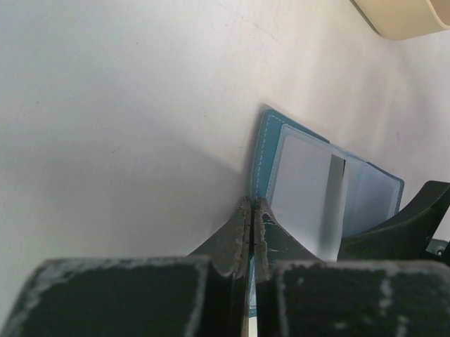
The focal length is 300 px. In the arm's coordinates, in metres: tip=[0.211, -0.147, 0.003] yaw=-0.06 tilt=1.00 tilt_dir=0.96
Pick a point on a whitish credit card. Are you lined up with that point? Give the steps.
Whitish credit card: at (304, 190)
Going straight down, the gripper lands at: (246, 203)
Offset right in the image ≈ 0.043 m
Offset up in the image ≈ 0.003 m
Image right, in the arm's axes = (cos(yaw), sin(yaw)) = (cos(-0.06), sin(-0.06)) = (0.998, -0.060)
Image up, in the arm's axes = (-sin(yaw), cos(yaw)) = (0.060, 0.998)
Move = offset right * image right + offset up * image up = 0.043 * (0.998, -0.060) + 0.003 * (0.060, 0.998) = (0.043, 0.000) m
Goal = tip + move = (0.211, -0.147) + (0.043, 0.000) = (0.254, -0.147) m
Distance to move = sqrt(0.043^2 + 0.000^2) = 0.043 m
Lined up (within 0.02 m)? 0.043 >= 0.02, so no
